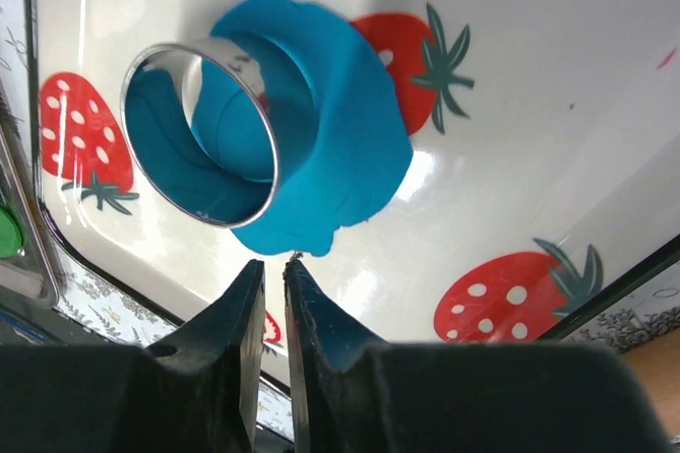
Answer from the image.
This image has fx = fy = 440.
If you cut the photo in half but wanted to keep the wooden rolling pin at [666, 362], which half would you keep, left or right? right
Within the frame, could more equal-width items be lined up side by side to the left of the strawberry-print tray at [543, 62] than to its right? yes
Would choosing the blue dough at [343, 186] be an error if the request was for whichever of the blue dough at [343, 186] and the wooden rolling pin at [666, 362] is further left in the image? no
